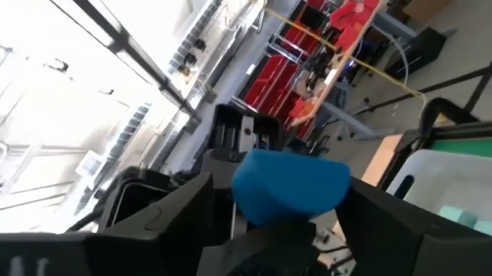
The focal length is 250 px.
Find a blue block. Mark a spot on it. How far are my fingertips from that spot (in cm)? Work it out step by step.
Where the fingertips would meet: pixel (271, 182), depth ≈ 10.9 cm
Blue block: pixel (289, 185), depth ≈ 8.6 cm
Forward = object depth - fingertip depth = 8.6 - 10.9 = -2.3 cm
Right of the fingertips ≈ 0.4 cm
Down from the fingertips ≈ -0.3 cm
Straight-line distance = sqrt(forward^2 + right^2 + down^2) = sqrt((-2.3)^2 + 0.4^2 + (-0.3)^2) = 2.4 cm
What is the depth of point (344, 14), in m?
2.255
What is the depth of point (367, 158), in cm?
235.3
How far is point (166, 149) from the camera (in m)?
4.483
